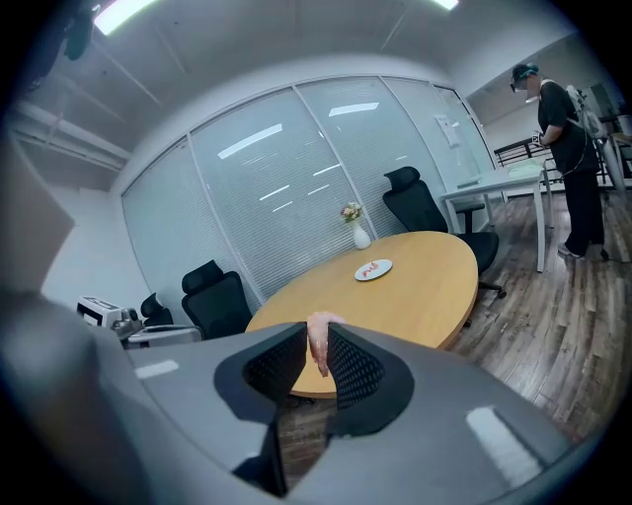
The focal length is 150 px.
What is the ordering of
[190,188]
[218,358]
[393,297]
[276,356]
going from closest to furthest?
[218,358]
[276,356]
[393,297]
[190,188]

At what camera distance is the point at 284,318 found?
54.3cm

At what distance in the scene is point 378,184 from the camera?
3.925 ft

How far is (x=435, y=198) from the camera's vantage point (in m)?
1.282

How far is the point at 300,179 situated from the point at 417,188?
970mm

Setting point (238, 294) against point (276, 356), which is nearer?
point (276, 356)

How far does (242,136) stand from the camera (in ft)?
3.373

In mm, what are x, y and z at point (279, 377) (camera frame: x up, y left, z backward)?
(-68, 20, -64)

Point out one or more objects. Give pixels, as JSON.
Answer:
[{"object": "pale pink shrimp", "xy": [320, 341]}]

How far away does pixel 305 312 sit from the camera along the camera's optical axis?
519mm

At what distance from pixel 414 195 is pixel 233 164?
1.512 metres

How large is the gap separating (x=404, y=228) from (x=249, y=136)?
5.287ft

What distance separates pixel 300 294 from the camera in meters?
0.706

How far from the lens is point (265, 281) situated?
117.3 cm

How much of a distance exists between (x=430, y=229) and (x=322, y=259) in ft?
2.961

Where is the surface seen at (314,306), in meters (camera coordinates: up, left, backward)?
(-0.208, 0.011, -0.531)

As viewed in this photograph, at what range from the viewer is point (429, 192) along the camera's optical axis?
1067 mm

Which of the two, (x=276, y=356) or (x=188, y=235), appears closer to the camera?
(x=276, y=356)
